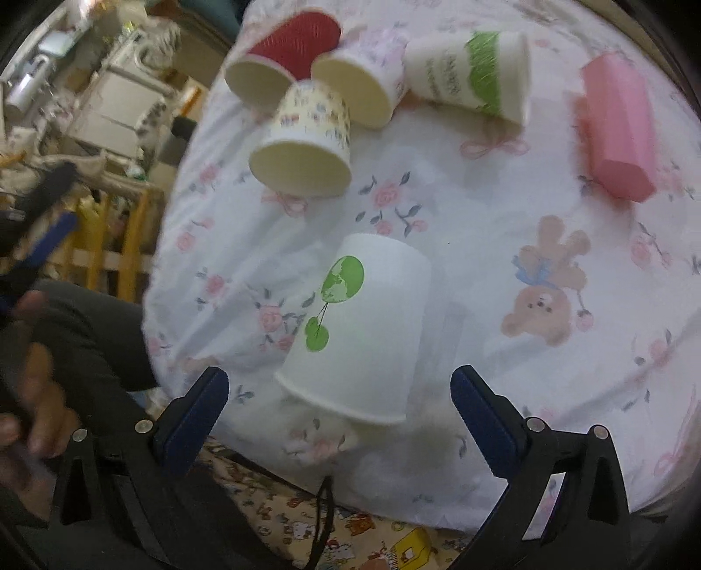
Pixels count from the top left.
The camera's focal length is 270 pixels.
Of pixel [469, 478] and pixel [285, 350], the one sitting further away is pixel [285, 350].
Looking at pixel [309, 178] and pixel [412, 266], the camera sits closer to pixel [412, 266].
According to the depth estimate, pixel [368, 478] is 5.7 in from the camera.
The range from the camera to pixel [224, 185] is 9.4 in.
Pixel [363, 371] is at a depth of 4.2 in.
